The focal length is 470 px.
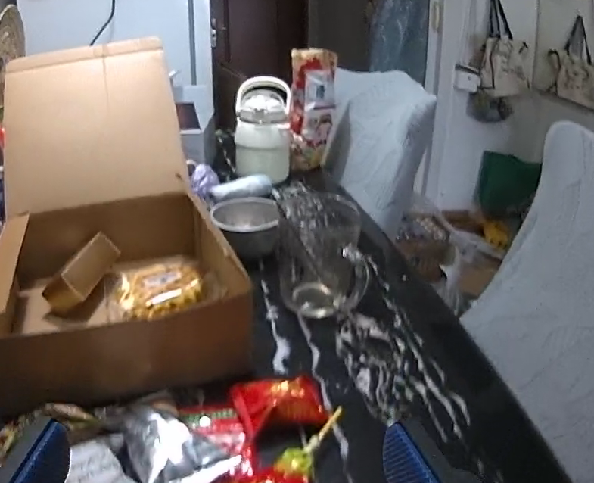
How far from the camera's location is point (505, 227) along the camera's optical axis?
2226 mm

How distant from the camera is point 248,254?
0.579m

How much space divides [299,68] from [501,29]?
1688 millimetres

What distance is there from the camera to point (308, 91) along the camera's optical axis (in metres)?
0.855

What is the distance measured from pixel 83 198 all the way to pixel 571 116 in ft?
7.626

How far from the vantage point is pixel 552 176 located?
0.725 meters

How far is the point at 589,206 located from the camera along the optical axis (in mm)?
660

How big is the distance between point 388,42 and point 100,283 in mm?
2121

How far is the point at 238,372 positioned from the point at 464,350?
236 millimetres

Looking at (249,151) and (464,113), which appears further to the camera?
(464,113)

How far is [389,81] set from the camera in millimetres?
946

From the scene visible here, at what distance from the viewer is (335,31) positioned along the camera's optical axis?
3.507 m

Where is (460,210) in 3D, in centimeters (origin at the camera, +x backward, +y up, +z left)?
(-241.5, 17.8, -88.6)

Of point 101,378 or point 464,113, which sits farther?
point 464,113

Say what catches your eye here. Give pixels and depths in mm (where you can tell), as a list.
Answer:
- glass mug (322, 263)
- white kettle (262, 125): 786 mm

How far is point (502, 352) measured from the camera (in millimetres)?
730

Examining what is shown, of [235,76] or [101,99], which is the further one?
[235,76]

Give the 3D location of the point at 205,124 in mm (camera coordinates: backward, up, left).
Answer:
(-835, 219, 164)
